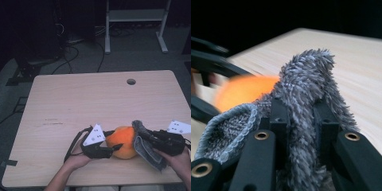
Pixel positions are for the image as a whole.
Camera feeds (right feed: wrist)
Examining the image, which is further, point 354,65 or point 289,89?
point 354,65

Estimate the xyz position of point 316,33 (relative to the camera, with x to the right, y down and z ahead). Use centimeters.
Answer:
(11.2, -23.7, 66.0)

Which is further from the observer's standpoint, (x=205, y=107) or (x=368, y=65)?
(x=368, y=65)

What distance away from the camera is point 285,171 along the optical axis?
7.5 cm

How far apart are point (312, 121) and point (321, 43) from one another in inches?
20.79

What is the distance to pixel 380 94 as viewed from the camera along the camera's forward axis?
32.0 centimetres

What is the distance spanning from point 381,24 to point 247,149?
1.729m

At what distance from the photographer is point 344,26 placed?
5.158ft

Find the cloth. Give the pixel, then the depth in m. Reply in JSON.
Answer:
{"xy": [307, 75], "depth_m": 0.090}

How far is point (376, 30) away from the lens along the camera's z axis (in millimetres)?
1504

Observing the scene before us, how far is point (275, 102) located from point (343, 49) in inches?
18.29

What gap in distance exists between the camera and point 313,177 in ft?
0.238

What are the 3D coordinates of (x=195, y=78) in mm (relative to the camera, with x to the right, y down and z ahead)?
(-118, -22, 219)

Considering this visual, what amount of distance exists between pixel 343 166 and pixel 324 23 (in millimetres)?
1485

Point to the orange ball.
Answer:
(243, 90)

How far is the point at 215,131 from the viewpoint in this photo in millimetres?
96

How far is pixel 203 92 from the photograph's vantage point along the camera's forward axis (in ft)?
1.377

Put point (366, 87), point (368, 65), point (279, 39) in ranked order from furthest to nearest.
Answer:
point (279, 39), point (368, 65), point (366, 87)

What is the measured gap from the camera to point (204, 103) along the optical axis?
13.8 centimetres
